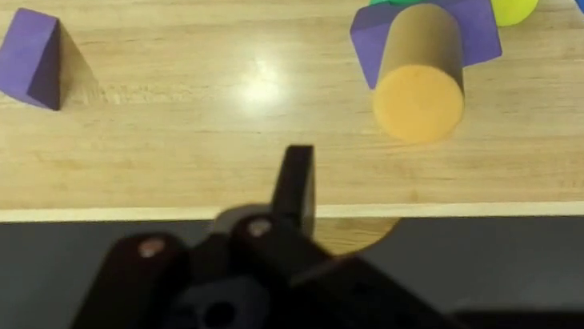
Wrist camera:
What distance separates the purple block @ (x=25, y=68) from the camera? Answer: 51.3 cm
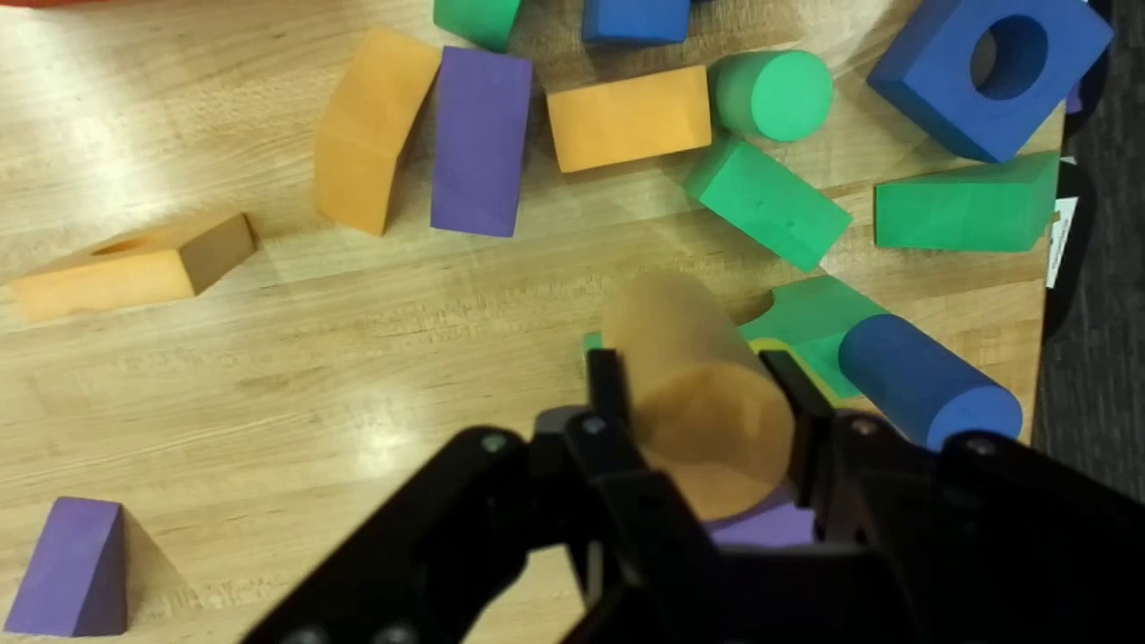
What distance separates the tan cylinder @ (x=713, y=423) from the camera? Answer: 14.3 cm
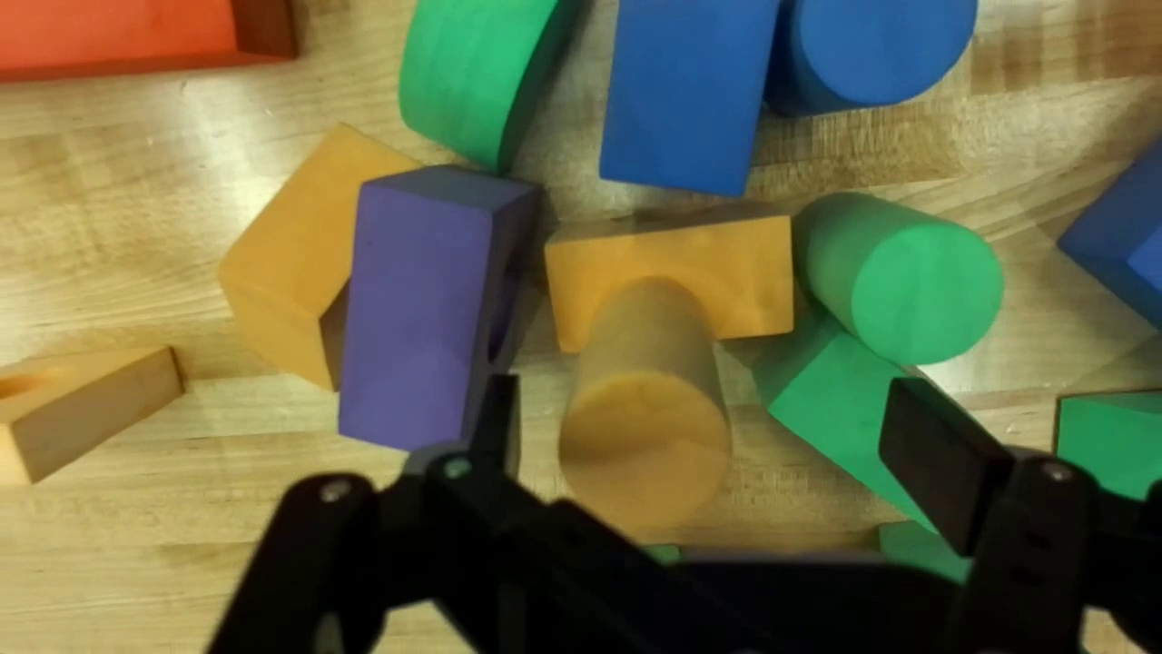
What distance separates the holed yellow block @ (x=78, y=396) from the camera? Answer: 23.0 cm
